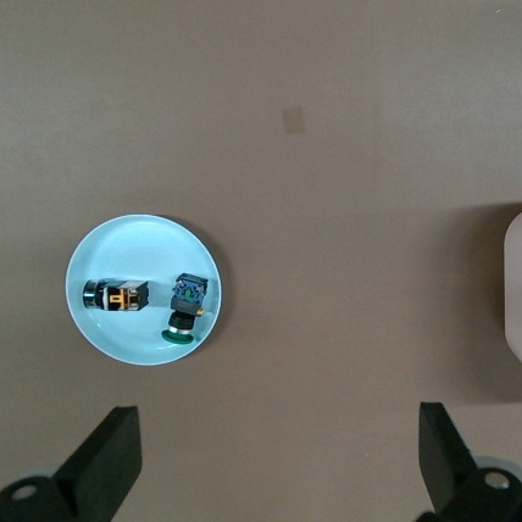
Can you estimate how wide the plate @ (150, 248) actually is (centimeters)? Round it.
19

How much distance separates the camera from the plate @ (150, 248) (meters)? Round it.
0.57

